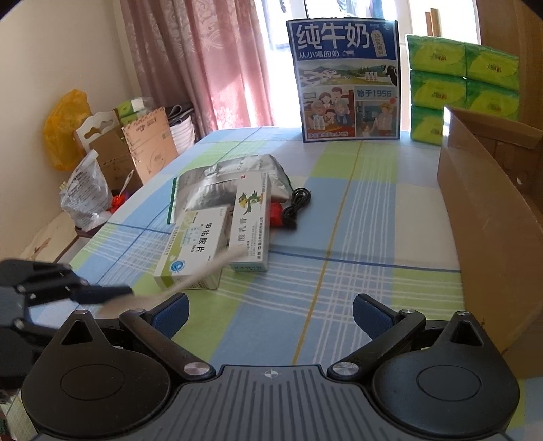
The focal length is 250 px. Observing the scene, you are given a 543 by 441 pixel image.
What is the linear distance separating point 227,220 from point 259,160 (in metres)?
0.11

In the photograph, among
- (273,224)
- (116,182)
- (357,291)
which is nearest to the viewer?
(357,291)

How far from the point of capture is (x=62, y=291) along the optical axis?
0.522 ft

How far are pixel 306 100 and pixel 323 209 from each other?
0.28 meters

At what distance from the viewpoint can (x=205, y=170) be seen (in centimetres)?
36.3

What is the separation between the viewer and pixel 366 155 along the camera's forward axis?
1.481 feet

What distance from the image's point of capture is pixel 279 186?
1.175 feet

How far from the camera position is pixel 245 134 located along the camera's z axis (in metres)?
0.64

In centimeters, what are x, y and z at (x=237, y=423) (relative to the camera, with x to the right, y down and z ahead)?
(-0.7, 3.7, 4.0)

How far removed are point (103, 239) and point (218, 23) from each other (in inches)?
57.63

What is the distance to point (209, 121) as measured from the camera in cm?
151.1

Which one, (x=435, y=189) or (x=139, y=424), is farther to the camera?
(x=435, y=189)

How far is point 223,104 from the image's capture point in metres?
1.46

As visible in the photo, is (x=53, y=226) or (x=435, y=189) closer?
(x=435, y=189)

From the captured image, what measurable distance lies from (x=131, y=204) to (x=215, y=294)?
32.4 cm

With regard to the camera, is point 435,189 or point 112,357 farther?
point 435,189

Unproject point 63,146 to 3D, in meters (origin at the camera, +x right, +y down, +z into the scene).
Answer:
(-1.178, -0.504, 1.023)

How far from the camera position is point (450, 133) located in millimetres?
259

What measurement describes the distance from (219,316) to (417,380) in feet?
0.71

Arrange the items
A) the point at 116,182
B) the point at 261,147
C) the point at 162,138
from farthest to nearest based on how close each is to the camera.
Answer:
the point at 162,138, the point at 116,182, the point at 261,147

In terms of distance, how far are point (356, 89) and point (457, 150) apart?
0.935 feet

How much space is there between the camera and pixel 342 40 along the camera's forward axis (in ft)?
1.22

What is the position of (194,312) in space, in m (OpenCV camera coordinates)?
(-0.078, 0.080, 0.246)
